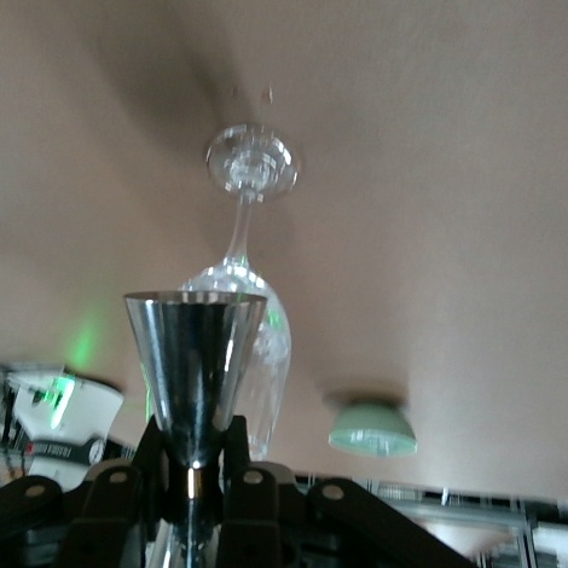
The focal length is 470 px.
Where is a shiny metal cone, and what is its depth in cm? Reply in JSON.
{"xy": [193, 335], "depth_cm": 11.4}
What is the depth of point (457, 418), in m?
0.745
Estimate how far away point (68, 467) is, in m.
0.787
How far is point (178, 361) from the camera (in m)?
0.117
